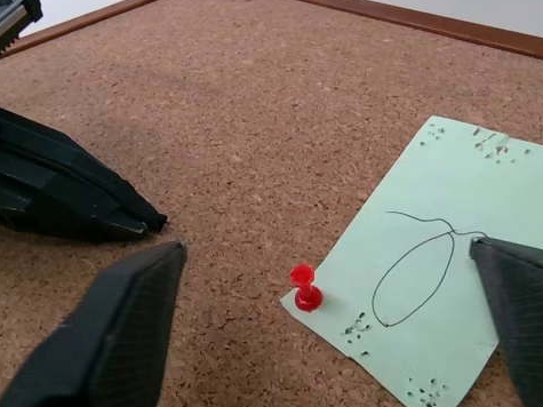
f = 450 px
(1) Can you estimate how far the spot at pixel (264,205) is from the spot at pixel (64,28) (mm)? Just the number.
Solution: 238
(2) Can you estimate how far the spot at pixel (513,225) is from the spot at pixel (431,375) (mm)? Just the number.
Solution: 42
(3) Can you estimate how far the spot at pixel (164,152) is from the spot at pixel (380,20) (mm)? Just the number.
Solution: 155
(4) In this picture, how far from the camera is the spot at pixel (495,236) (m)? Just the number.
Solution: 0.110
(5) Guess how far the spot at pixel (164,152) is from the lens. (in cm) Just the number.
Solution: 18.5
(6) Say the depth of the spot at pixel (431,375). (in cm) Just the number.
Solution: 10.0
